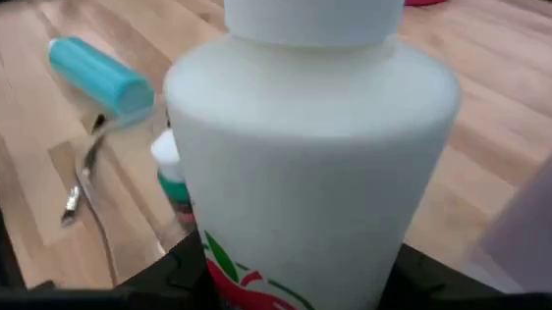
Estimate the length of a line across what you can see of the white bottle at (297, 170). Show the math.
True span ~ 3.9 cm
Edge pixels: (185, 170), (431, 170)
Apparent span = 431 - 185 = 246 px
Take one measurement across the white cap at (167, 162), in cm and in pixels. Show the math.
True span ~ 2.7 cm
Edge pixels: (160, 135), (172, 181)
Apparent span = sqrt((172 - 160)**2 + (181 - 135)**2) = 48 px
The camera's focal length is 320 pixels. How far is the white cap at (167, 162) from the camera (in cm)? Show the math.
Distance from the camera = focal length * true span / apparent span = 320 * 2.7 / 48 = 18.0 cm
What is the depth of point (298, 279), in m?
0.06
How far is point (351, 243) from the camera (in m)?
0.05
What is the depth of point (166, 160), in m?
0.18
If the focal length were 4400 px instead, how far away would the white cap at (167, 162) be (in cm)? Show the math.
Distance from the camera = focal length * true span / apparent span = 4400 * 2.7 / 48 = 247.5 cm
